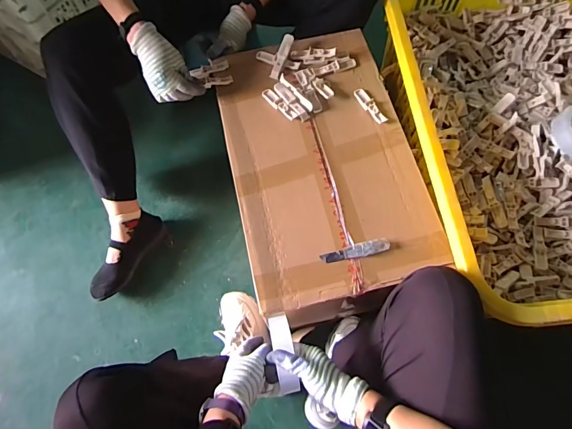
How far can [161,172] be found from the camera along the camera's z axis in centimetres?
121.8

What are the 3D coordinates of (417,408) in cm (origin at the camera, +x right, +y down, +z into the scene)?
(18.6, 27.4, 54.3)

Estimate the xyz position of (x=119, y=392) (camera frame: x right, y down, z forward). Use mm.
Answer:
(-232, 247, 534)

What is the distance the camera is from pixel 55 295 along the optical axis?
103.4 cm

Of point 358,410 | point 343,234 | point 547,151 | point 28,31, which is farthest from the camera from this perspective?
point 28,31

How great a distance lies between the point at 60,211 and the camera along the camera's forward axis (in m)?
1.135

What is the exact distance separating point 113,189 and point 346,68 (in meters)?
0.639

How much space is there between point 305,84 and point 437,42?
0.394m

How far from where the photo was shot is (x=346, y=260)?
689mm

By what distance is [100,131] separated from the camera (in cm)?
92.0

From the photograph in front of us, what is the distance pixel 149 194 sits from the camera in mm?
1163

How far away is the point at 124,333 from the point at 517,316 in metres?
0.898

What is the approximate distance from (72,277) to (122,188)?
304 mm

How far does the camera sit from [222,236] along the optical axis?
3.601 feet

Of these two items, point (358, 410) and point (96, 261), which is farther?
point (96, 261)

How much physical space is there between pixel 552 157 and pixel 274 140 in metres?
0.595

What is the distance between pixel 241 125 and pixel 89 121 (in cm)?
37.9

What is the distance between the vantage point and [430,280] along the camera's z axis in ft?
1.952

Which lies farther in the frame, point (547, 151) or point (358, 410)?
point (547, 151)

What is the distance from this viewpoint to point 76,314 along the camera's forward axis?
1.019 m

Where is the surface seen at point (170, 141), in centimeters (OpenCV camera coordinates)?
(-37.6, -23.8, 125.5)

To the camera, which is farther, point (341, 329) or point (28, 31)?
point (28, 31)

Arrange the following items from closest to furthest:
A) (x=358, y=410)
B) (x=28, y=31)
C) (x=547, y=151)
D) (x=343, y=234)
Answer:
1. (x=358, y=410)
2. (x=343, y=234)
3. (x=547, y=151)
4. (x=28, y=31)
